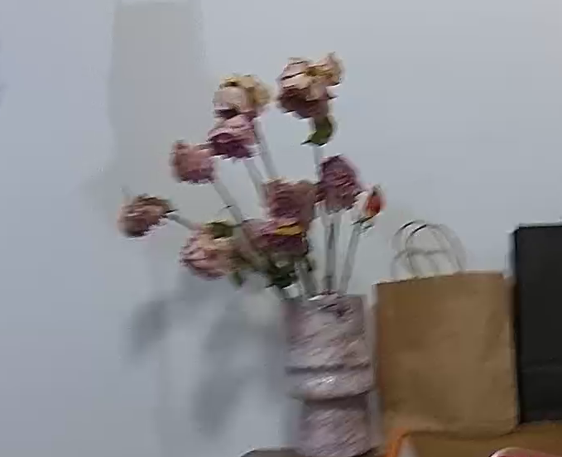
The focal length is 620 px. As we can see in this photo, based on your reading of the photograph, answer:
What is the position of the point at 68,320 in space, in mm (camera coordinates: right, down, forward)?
(-413, 162, 1139)

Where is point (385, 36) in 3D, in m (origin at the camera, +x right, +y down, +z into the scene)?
(0.167, -0.334, 1.014)

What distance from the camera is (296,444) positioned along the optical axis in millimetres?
975

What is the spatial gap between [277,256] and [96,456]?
56.1cm

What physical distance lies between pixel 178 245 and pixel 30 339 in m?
0.383

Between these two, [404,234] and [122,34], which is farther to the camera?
[122,34]

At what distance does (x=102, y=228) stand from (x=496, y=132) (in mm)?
715

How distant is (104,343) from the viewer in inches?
43.60

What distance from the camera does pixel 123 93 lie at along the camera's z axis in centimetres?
115.9

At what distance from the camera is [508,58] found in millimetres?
945

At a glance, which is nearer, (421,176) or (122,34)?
(421,176)

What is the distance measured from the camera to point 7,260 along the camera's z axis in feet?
3.951

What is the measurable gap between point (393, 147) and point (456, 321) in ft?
0.987

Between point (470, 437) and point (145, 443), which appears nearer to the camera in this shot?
point (470, 437)

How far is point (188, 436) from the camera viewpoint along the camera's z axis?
1037mm

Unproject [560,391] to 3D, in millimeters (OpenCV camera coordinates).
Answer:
(379, 211, 756)

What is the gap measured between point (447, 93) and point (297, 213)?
1.174 ft

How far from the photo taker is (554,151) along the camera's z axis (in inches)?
35.60

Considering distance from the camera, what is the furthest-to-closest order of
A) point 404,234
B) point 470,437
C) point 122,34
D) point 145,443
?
point 122,34 > point 145,443 > point 404,234 > point 470,437

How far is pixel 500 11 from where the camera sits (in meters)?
0.959

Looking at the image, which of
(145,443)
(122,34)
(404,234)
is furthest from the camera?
(122,34)

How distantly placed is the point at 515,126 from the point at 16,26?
1081mm

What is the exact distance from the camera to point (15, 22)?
1.287 m
